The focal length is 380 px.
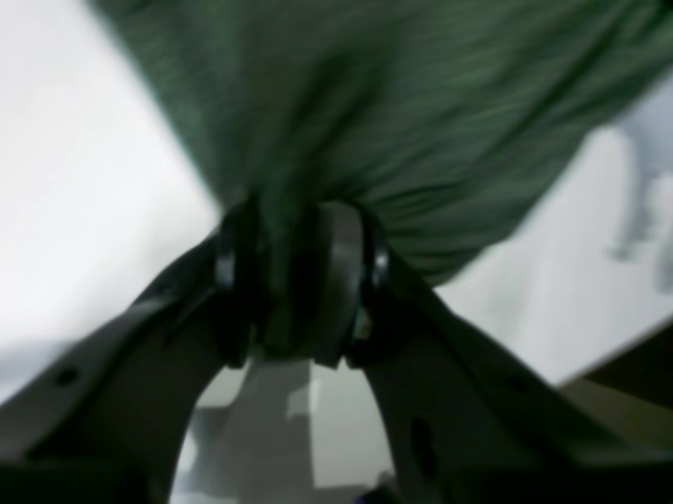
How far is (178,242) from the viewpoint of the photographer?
110 millimetres

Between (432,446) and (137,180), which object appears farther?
(137,180)

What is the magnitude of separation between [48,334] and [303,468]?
3.67 inches

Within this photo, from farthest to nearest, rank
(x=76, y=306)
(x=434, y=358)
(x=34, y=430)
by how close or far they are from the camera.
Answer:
(x=76, y=306) → (x=434, y=358) → (x=34, y=430)

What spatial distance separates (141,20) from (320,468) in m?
0.154

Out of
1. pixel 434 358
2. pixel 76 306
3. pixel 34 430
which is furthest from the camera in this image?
pixel 76 306

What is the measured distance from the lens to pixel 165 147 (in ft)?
0.348

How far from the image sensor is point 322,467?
0.135 m

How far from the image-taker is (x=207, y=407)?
0.387 ft

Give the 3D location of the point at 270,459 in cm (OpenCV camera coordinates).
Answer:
(-2.3, 7.1, 12.8)

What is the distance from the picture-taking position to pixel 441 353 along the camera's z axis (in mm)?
70

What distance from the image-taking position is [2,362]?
0.092 m

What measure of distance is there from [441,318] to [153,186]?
3.34 inches

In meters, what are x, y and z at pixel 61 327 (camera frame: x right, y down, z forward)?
(-0.076, 0.021, 0.097)

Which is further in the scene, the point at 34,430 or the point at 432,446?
the point at 432,446

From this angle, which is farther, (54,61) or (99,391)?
(54,61)

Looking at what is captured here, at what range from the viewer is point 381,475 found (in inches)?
5.73

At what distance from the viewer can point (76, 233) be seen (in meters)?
0.097

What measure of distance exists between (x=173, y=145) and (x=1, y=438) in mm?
84

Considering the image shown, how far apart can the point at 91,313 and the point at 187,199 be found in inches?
1.66

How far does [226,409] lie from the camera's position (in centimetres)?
12.1

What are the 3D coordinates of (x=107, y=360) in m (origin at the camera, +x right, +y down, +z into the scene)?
(-0.037, 0.018, 0.058)
